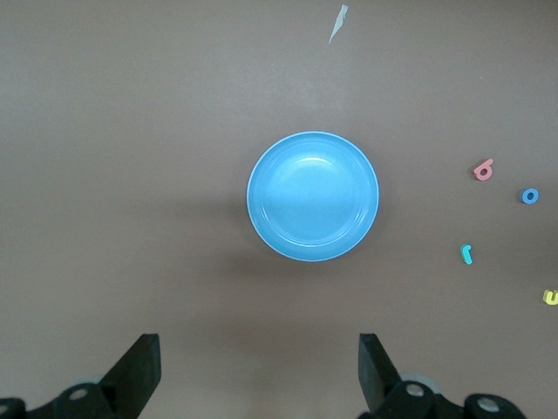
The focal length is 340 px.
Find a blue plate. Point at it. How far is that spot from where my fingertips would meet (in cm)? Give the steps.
Where the fingertips would meet: at (260, 341), depth ≈ 16.4 cm
Blue plate: at (312, 195), depth ≈ 52.2 cm
Forward = object depth - fingertip depth = 52.2 - 16.4 = 35.8 cm
Right of the fingertips ≈ 5.8 cm
Down from the fingertips ≈ -8.9 cm
Total distance = √(forward² + right² + down²) = √(35.8² + 5.8² + (-8.9)²) = 37.3 cm
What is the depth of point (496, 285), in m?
0.561
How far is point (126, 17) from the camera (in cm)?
47.6
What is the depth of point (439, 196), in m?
0.529
